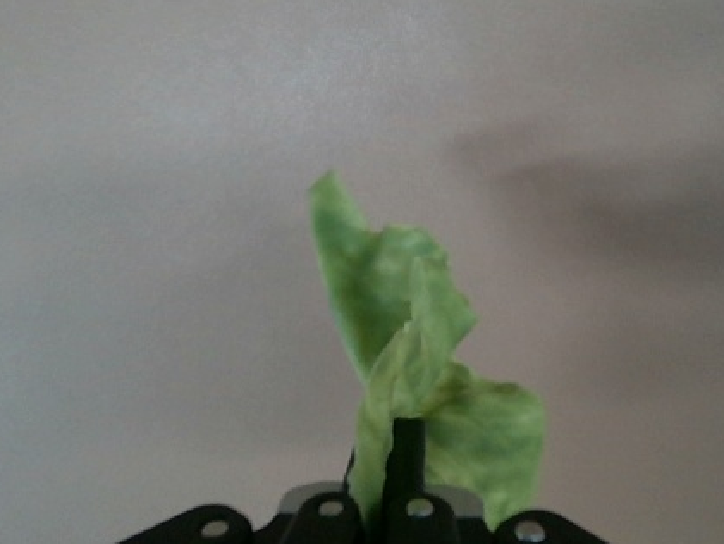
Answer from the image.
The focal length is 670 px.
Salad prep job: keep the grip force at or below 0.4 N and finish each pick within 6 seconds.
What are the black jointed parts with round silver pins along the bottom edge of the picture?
The gripper's jaws
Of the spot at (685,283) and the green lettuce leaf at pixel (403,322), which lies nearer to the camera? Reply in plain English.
The green lettuce leaf at pixel (403,322), by the look of it.
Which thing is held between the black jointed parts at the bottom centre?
A green lettuce leaf
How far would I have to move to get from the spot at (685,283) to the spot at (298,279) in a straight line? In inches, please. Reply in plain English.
approx 7.3 inches
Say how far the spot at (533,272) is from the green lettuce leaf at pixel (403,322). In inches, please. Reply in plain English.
Estimated: 5.8 inches.
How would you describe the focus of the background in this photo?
The background is blurry, with no sharp detail.
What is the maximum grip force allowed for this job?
0.4 N
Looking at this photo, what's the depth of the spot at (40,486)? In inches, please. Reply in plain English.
It's roughly 17.0 inches from the lens.
